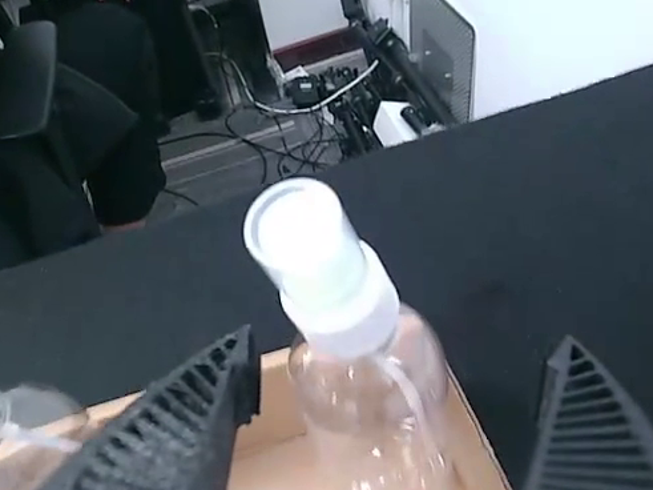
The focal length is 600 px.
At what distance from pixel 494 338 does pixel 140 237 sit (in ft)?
0.595

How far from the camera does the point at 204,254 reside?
0.966 feet

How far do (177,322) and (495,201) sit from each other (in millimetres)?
156

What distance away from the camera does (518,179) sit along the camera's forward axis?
281 mm

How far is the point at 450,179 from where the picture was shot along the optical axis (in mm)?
289

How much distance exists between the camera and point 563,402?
0.100 meters

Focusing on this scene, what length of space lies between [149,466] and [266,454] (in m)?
0.142

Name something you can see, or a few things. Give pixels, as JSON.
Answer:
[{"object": "capped bottle", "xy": [370, 434]}]

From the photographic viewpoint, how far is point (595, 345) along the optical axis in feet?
0.759

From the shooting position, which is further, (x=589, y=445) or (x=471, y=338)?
(x=471, y=338)

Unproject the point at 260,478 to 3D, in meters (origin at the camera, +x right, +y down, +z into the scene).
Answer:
(-0.024, 0.086, 0.221)

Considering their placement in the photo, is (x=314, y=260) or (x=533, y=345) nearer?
(x=314, y=260)

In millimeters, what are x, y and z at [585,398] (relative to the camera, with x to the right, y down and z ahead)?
(43, 25, 100)

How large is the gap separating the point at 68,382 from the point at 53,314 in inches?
1.55

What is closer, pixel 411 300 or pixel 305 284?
pixel 305 284

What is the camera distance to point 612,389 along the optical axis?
102 millimetres

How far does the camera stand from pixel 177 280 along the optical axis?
11.35 inches

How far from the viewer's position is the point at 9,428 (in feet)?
0.493
